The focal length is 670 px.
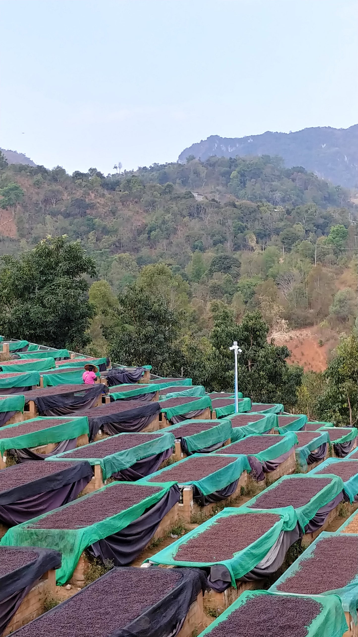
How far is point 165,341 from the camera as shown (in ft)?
110

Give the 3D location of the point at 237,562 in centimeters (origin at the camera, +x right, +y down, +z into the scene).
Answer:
(83, 345, 947)

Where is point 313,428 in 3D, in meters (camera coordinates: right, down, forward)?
(4.67, 3.84, 23.27)

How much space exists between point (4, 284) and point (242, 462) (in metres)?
22.9

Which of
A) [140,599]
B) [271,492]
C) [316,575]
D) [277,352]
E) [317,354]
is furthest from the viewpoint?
[317,354]

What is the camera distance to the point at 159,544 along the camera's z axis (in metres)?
12.2

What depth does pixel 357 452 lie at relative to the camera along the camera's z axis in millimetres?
20812

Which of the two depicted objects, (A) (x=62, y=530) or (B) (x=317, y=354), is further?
(B) (x=317, y=354)

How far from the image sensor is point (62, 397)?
694 inches

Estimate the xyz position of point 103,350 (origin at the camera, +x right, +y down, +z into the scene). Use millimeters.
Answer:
(-5026, 2108, 44562)

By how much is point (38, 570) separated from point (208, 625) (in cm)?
236

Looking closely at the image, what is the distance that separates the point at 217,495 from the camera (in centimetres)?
1391

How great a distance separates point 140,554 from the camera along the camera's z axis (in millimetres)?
11570

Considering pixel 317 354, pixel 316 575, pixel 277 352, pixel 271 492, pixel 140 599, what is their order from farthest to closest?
pixel 317 354
pixel 277 352
pixel 271 492
pixel 316 575
pixel 140 599

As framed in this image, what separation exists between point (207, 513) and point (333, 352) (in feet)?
141

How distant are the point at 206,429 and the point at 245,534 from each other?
270 inches

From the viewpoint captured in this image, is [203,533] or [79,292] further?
[79,292]

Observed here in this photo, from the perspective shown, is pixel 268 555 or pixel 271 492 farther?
pixel 271 492

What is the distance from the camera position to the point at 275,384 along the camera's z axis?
32.2m

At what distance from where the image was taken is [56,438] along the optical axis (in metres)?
14.9

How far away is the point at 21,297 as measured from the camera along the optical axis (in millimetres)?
34312

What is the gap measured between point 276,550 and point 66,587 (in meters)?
3.35

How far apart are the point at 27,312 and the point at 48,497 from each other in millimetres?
22278
